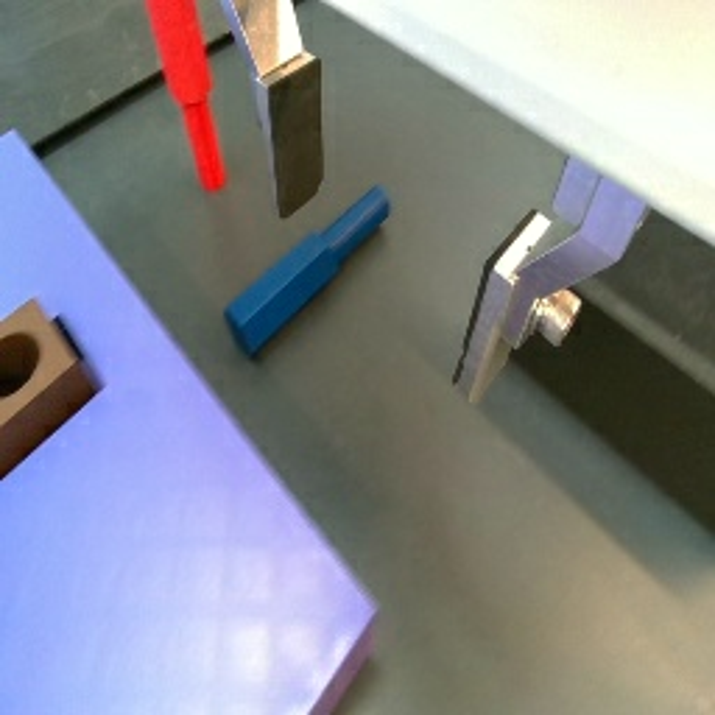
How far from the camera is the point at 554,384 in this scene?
0.645 feet

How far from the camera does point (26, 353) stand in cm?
14.4

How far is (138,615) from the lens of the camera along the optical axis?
111mm

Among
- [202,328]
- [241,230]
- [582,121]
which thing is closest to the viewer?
[582,121]

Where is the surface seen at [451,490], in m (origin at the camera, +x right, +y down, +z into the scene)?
(0.042, 0.040, 0.181)

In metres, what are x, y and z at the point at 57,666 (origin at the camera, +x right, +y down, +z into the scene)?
(-0.071, 0.056, 0.106)

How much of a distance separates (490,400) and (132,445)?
147 millimetres

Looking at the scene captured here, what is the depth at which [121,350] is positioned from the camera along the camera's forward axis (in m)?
0.147

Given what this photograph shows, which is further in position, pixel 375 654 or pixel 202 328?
pixel 202 328

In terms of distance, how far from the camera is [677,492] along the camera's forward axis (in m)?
0.174

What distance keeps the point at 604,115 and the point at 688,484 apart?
0.157 m

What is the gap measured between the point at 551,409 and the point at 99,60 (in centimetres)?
32.7

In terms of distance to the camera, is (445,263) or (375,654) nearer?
(375,654)

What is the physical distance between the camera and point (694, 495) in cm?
16.9

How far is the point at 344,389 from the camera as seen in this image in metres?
0.203

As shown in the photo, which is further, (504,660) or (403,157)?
(403,157)

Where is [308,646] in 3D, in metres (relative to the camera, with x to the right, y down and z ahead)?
(-0.010, 0.053, 0.107)

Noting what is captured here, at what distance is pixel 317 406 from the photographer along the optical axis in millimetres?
200

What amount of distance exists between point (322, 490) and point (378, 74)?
0.810 ft

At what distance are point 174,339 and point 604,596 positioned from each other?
8.07 inches

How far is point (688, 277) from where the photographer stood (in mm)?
201

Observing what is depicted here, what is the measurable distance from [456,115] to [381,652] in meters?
0.257

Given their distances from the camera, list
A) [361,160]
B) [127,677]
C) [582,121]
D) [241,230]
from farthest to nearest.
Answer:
[361,160] → [241,230] → [127,677] → [582,121]
